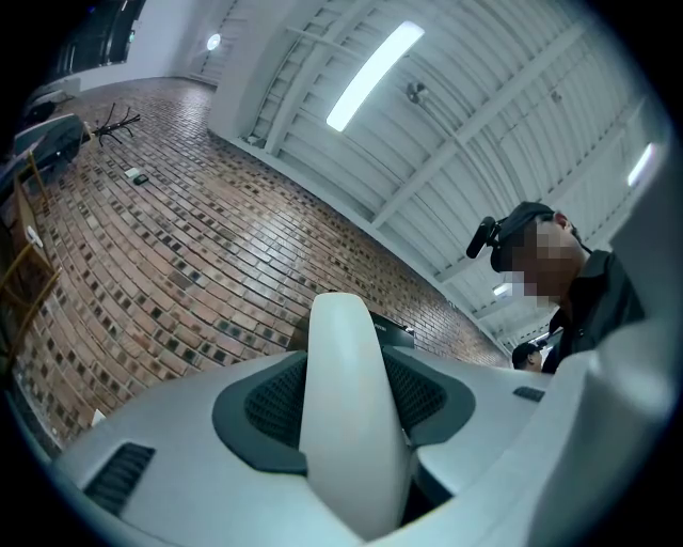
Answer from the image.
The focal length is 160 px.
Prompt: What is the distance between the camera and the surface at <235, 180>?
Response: 102.2cm

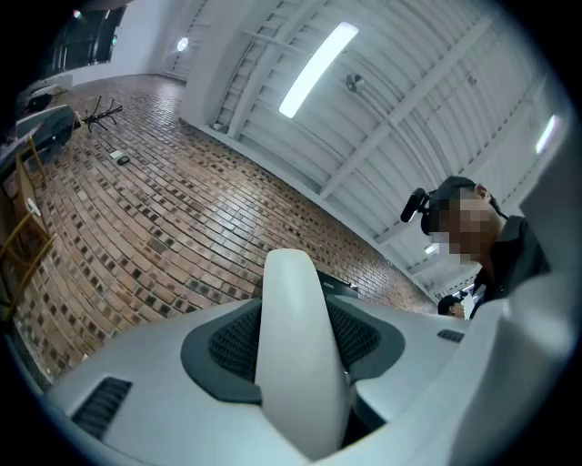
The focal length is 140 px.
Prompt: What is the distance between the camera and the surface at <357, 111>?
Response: 125.5cm

